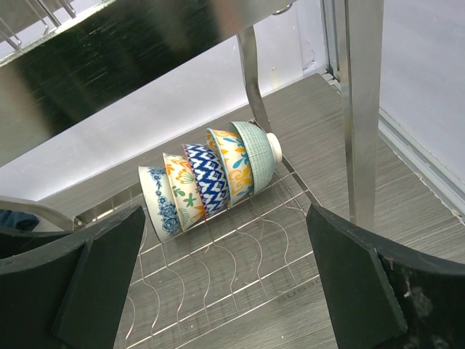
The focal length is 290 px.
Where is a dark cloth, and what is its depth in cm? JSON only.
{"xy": [13, 219], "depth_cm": 63.6}
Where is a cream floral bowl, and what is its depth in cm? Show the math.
Location: (187, 200)
Opposite edges: (176, 155), (193, 222)
Size in pixels = √((193 - 176)² + (222 - 155)²) = 69 px
Physical size ≈ 9.6 cm
Distance = focal length · physical size / size in pixels = 290 · 9.6 / 69 = 40.3 cm
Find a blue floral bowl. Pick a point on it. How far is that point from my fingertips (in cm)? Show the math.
Where the fingertips would meet: pixel (224, 212), depth ≈ 14.9 cm
Blue floral bowl: pixel (155, 185), depth ≈ 38.3 cm
Ahead = object depth - fingertip depth = 38.3 - 14.9 = 23.4 cm
Right of the fingertips ≈ -9.6 cm
Down from the fingertips ≈ -0.7 cm
Straight-line distance = √(ahead² + right² + down²) = √(23.4² + (-9.6)² + (-0.7)²) = 25.3 cm
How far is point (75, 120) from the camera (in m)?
0.119
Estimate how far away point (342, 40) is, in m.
0.144
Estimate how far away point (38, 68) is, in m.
0.102
